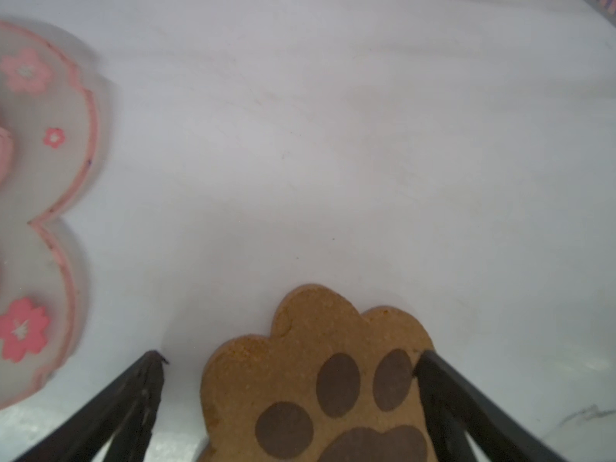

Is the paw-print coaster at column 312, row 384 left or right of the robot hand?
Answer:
right
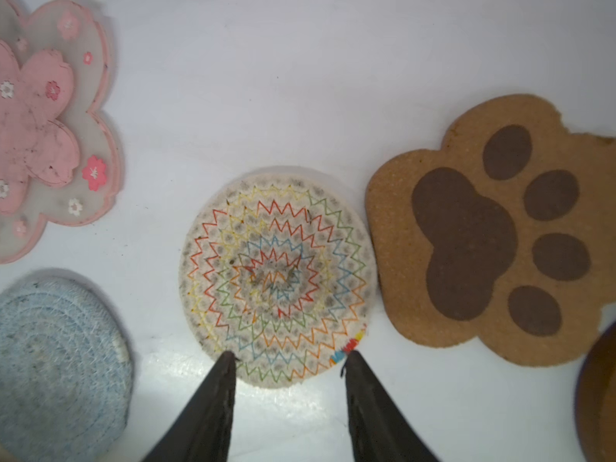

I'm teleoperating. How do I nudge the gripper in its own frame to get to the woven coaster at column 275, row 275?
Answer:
left: 0.2 inches; up: 0.2 inches; forward: 1.7 inches
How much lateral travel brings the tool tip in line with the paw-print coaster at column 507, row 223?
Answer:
right: 4.1 inches
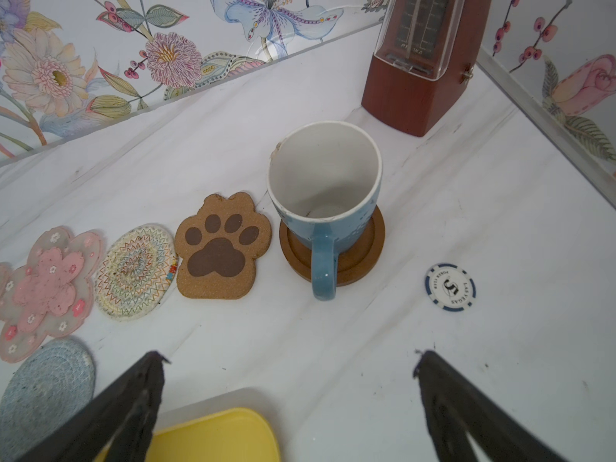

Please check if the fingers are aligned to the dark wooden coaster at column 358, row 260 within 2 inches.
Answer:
no
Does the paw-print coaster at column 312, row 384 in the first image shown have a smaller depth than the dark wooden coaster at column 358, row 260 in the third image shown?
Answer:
yes
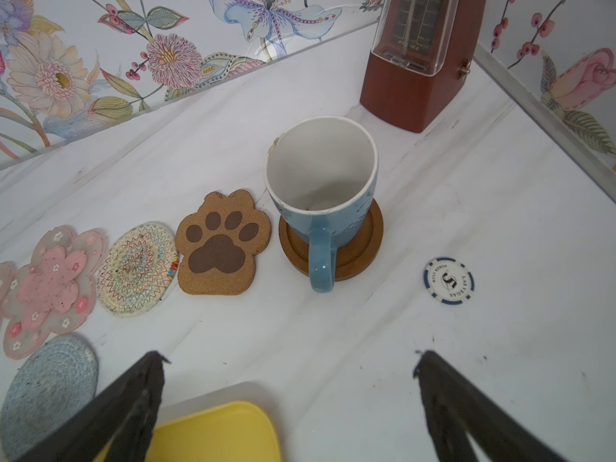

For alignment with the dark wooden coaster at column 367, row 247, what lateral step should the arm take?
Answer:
right: 3.2 inches
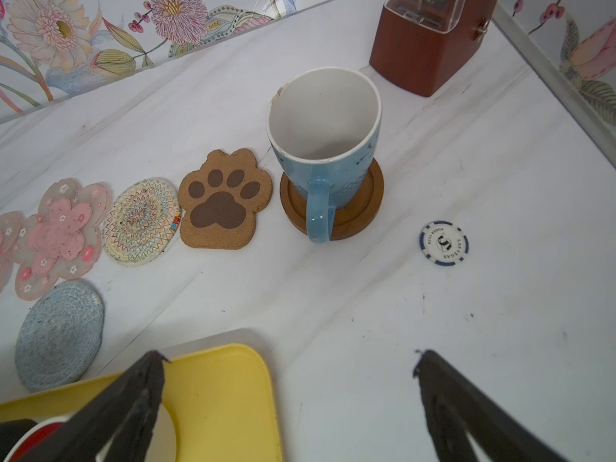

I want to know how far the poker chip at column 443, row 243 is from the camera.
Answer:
9.4 inches
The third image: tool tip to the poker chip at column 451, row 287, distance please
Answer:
8.0 inches
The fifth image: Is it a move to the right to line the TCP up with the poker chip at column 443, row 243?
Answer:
yes
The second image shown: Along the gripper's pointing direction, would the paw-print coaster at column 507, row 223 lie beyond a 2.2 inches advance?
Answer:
no
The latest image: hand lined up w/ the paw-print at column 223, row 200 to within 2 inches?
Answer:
no
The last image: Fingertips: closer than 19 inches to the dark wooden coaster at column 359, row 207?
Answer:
yes
